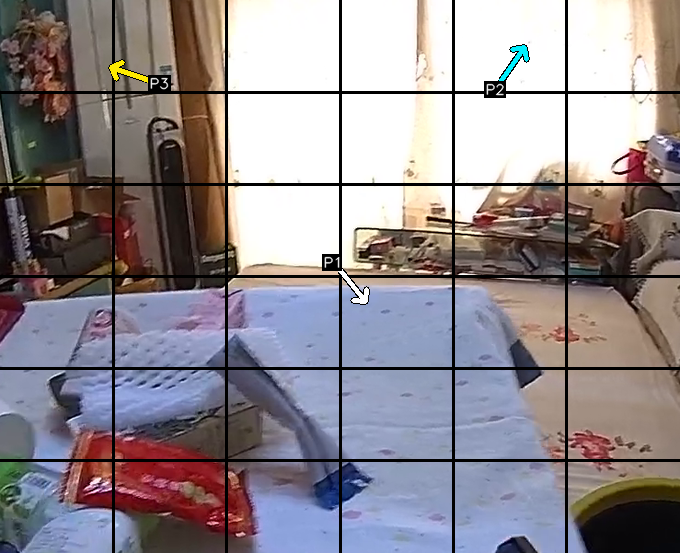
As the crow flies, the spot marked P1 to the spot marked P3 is 2.47 m.
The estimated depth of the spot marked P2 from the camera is 2.62 m.
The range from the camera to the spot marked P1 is 0.60 m.
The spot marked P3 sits 2.52 m from the camera.
